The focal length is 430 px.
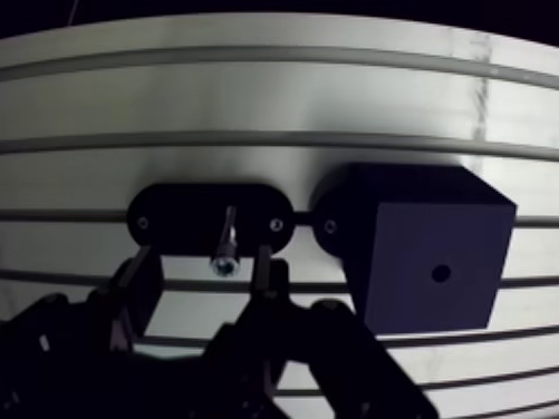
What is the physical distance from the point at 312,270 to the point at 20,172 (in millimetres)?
212

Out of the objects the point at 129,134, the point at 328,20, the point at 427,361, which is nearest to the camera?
the point at 328,20

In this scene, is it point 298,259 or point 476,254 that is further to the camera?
point 298,259

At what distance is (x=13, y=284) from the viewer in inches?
11.23

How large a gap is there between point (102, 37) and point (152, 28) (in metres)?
0.032

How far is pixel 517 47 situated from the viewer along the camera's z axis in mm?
225

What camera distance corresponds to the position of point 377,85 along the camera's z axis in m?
0.237

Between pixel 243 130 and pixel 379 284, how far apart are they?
0.116 m

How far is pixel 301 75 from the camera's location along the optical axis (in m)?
0.235

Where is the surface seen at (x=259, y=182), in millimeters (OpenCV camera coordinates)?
(-12, -16, 258)

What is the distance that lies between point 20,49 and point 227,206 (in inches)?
6.77

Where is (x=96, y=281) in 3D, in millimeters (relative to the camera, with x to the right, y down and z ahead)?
(-132, 51, 287)

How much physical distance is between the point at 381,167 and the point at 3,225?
0.265m

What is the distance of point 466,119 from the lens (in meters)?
0.243

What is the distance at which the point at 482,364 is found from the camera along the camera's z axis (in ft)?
1.023

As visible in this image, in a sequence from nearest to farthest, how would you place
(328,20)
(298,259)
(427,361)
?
(328,20)
(298,259)
(427,361)

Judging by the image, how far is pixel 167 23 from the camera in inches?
8.79

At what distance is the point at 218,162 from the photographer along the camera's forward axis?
0.832ft

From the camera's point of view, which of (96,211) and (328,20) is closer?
(328,20)

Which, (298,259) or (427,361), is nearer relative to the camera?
(298,259)

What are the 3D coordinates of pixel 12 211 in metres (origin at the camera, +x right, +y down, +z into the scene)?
(-0.195, 0.000, 0.269)

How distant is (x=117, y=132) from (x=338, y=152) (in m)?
0.134

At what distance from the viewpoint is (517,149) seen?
0.835 feet
